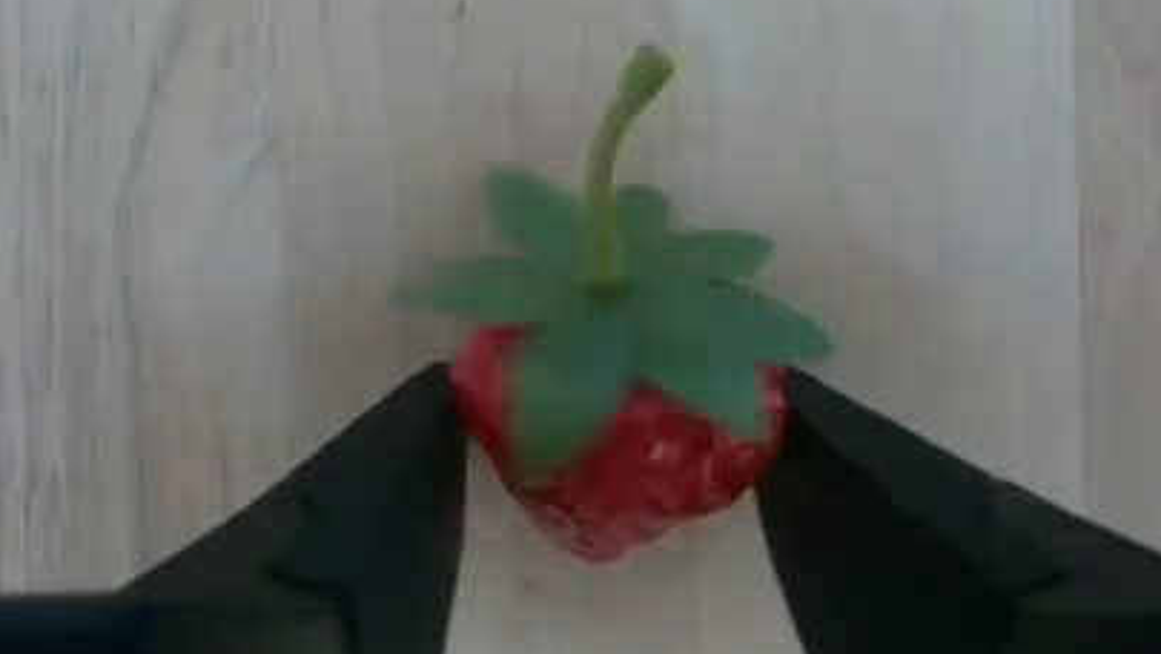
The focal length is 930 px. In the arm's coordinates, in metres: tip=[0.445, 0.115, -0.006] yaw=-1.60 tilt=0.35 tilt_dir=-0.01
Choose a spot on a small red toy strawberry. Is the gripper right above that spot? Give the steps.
Small red toy strawberry: pixel (617, 428)
Where the gripper would land: (617, 411)
Error right in the picture ≈ -0.001 m
Error up in the picture ≈ 0.002 m
Picture right, in the arm's axes = (cos(yaw), sin(yaw)) = (cos(-1.60), sin(-1.60)) = (-0.029, -1.000)
Picture up, in the arm's axes = (-sin(yaw), cos(yaw)) = (1.000, -0.029)
Move = error right * picture right + error up * picture up = -0.001 * (-0.029, -1.000) + 0.002 * (1.000, -0.029) = (0.002, 0.001) m
New position = tip + move = (0.445, 0.115) + (0.002, 0.001) = (0.447, 0.116) m
Distance to move = sqrt(0.002^2 + 0.001^2) = 0.002 m
Lined up (within 0.02 m)? 0.002 < 0.02, so yes
